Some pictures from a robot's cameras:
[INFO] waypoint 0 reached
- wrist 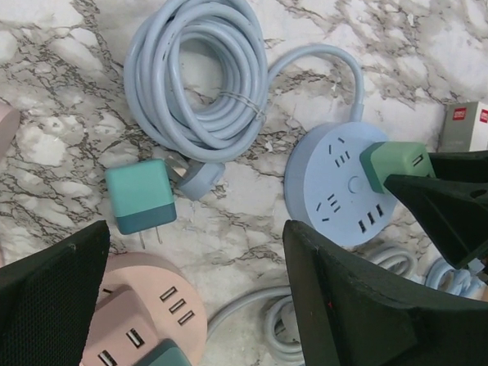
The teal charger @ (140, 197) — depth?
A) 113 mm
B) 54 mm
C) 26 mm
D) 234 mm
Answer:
D
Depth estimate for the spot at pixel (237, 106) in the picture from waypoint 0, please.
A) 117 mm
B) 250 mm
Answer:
B
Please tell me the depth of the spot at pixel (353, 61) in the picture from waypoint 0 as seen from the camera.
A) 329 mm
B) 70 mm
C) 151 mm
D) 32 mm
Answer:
A
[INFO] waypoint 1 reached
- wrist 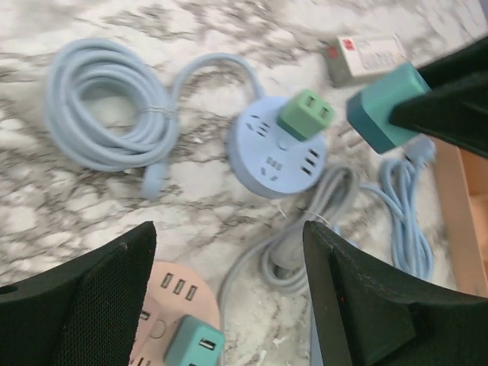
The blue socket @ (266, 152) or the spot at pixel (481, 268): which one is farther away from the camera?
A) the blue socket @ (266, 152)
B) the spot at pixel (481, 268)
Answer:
B
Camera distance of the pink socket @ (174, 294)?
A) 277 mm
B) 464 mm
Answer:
A
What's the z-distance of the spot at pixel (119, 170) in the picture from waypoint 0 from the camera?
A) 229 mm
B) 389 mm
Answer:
A
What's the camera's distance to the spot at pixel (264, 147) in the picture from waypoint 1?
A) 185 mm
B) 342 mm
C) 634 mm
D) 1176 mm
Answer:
B
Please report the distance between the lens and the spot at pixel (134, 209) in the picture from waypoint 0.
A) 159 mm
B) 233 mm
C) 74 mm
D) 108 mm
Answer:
B
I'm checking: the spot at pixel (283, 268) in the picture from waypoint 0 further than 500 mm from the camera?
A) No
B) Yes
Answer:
A
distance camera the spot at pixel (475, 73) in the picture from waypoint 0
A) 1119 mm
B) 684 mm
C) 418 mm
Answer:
C
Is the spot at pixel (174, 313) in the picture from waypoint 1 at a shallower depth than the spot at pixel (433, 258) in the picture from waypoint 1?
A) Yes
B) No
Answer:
A
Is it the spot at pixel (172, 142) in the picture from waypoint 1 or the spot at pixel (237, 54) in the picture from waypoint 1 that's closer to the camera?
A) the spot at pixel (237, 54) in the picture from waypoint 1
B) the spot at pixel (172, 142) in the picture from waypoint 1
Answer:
B
